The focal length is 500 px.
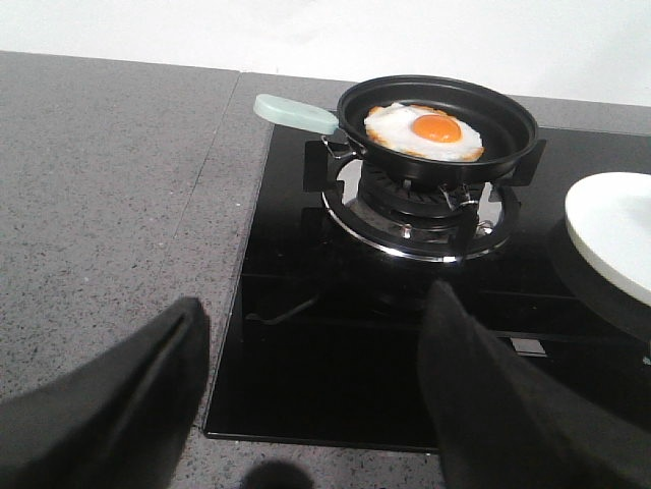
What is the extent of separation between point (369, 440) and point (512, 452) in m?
0.221

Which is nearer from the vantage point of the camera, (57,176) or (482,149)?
(482,149)

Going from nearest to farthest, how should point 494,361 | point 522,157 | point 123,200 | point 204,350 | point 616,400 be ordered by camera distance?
point 494,361
point 204,350
point 616,400
point 522,157
point 123,200

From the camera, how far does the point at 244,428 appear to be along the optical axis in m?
0.284

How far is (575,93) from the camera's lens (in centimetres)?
69.6

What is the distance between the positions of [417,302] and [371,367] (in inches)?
2.73

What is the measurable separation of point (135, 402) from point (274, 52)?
646 millimetres

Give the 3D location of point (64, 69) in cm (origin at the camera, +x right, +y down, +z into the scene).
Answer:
(-33.7, -19.5, 64.7)

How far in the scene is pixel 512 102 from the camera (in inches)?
17.55

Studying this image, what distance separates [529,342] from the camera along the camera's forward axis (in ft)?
1.135

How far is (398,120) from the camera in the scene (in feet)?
1.426

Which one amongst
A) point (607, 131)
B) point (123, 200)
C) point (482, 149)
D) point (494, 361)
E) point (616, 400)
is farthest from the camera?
point (607, 131)

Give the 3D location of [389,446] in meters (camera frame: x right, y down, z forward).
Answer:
(0.035, 0.126, 0.282)

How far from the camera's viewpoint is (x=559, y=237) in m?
0.440

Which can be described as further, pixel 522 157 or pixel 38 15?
pixel 38 15

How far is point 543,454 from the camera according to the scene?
2.88 inches

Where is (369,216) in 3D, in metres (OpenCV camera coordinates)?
(0.037, -0.005, 0.426)

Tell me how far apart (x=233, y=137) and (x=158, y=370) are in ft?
1.573

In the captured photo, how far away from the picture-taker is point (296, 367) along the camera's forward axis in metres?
0.318

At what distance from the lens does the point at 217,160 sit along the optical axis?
0.507 metres

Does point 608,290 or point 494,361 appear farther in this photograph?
point 608,290

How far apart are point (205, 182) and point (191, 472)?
272 millimetres

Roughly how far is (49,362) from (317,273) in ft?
0.612
